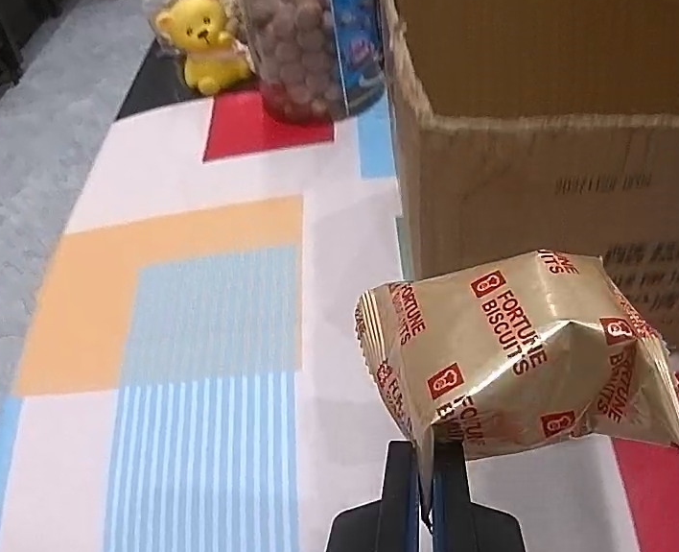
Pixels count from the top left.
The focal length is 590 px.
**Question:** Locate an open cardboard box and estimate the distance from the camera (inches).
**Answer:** (661, 225), 7.3 inches

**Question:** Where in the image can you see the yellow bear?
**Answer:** (204, 45)

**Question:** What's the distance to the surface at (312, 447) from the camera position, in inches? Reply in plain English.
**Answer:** Looks like 10.5 inches.

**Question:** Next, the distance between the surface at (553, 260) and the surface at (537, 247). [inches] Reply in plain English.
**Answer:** Looks like 3.1 inches.

